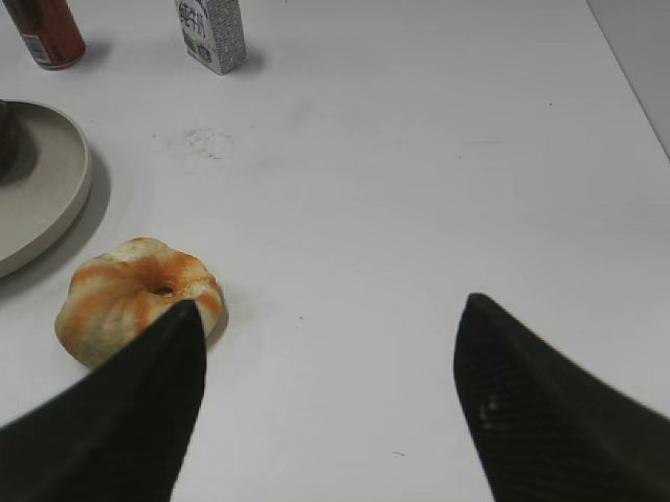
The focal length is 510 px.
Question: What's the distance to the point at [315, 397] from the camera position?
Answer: 34.2 centimetres

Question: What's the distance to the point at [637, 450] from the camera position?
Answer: 6.3 centimetres

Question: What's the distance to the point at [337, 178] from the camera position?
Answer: 46.2 centimetres

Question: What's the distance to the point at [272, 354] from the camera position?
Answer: 36.1 centimetres

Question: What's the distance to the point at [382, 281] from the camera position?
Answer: 39.6 centimetres

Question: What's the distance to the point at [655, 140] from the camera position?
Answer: 48.3 centimetres

